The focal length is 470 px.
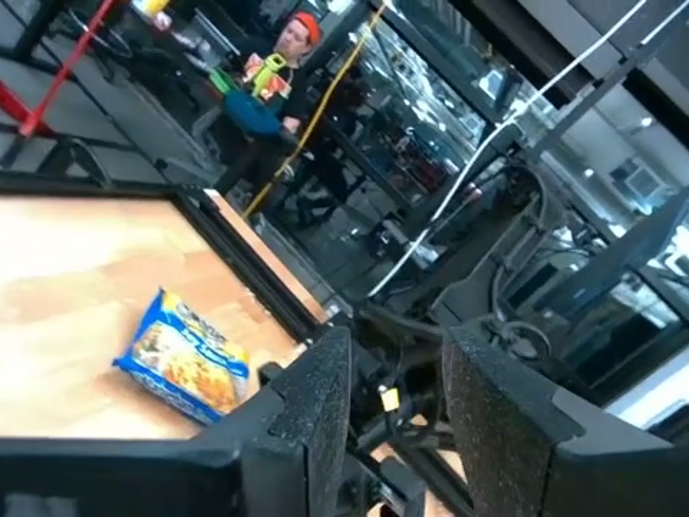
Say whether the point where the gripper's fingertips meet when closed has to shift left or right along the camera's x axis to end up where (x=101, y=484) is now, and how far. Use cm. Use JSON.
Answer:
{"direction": "left", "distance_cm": 3.1}

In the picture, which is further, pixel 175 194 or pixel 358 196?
pixel 358 196

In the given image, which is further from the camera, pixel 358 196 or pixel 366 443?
pixel 358 196

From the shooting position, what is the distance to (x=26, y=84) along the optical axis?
262.1 cm

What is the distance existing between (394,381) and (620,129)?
10.687ft

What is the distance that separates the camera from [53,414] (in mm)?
355

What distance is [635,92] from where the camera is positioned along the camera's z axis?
2.680 metres

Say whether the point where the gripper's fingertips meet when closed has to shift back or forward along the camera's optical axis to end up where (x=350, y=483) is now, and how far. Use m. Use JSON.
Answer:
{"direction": "forward", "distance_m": 0.233}

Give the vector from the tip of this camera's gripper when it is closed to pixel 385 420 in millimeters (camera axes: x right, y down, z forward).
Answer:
(22, 114, 276)

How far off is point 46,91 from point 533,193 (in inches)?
121.84

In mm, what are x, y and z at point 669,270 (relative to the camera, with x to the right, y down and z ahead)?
(2092, 79, 2933)

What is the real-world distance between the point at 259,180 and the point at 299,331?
2.024 meters

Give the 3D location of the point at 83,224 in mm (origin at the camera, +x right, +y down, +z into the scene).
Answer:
(-305, -39, 546)

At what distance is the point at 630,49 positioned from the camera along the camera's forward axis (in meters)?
2.536

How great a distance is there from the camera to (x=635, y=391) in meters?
2.701

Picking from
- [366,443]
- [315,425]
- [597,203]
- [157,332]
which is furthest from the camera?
[597,203]

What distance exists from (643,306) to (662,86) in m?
1.373

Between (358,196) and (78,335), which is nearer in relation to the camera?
(78,335)

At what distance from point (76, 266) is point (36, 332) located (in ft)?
0.362

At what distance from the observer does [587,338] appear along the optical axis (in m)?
3.107

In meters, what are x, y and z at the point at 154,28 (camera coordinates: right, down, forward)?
(-0.883, -1.070, 2.167)

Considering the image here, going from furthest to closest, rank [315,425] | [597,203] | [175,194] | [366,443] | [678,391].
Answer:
[597,203] > [678,391] > [175,194] > [366,443] > [315,425]

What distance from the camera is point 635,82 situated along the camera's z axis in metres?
2.633

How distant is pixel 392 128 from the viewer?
125.39 inches

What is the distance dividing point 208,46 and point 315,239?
4.800ft

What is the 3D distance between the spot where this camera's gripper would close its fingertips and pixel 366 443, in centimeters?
29.7

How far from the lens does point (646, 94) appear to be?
2.638 meters
